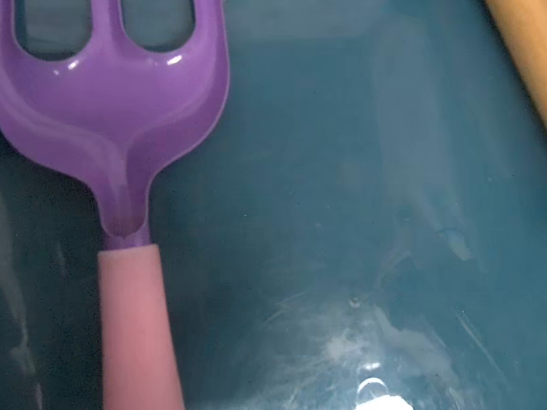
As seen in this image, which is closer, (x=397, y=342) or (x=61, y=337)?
(x=61, y=337)

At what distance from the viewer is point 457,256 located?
167 mm

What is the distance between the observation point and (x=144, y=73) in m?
0.131

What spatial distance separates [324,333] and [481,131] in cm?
9.1

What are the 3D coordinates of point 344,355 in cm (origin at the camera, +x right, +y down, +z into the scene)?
(2.3, 4.7, 15.4)

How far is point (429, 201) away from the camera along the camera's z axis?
0.165 metres

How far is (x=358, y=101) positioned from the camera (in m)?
0.159

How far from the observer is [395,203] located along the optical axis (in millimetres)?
161

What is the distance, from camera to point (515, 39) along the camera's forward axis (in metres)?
0.165

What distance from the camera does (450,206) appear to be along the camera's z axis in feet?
0.548

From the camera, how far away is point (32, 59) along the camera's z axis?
125mm

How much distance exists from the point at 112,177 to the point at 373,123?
9.0 cm

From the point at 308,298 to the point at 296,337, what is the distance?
0.013 metres

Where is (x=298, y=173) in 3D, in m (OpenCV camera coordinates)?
(0.008, -0.010, 0.152)

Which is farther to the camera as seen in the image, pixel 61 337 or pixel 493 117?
pixel 493 117

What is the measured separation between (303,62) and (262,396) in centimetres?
10.4

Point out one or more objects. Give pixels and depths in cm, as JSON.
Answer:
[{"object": "box", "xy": [316, 166], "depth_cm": 15.4}, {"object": "purple rake", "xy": [105, 82], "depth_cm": 12.8}]
